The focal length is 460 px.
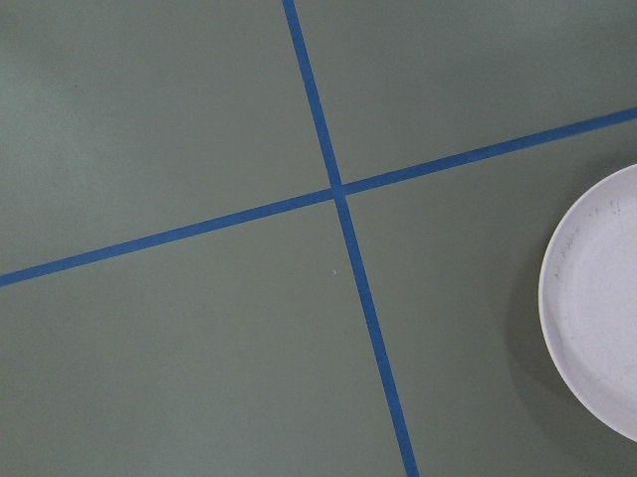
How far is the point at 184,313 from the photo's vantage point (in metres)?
0.40

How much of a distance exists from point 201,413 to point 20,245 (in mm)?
223

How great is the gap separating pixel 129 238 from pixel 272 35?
0.22 m

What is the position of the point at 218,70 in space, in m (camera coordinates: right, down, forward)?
(-0.090, -0.154, 0.416)

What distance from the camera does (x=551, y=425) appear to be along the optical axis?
0.38 m

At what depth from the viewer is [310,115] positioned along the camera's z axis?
0.41m

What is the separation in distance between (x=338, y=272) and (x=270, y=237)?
6.7 centimetres

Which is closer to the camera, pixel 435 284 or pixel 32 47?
pixel 435 284

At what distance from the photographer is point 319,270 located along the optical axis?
39.7 centimetres

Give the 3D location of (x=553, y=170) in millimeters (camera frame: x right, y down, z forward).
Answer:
(199, -60, 391)

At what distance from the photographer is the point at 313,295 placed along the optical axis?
396 millimetres

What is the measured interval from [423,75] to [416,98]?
22 mm

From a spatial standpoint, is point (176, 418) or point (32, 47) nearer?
point (176, 418)

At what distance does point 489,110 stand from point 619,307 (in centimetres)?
19.5

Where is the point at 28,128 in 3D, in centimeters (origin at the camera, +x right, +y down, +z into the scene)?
(-26.7, -10.4, 42.3)

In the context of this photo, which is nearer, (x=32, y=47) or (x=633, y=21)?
(x=633, y=21)

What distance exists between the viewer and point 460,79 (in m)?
0.40

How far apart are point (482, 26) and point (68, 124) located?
14.97 inches

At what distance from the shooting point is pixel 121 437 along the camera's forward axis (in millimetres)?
398

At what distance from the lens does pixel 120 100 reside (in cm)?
42.0

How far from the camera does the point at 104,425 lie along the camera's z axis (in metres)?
0.40
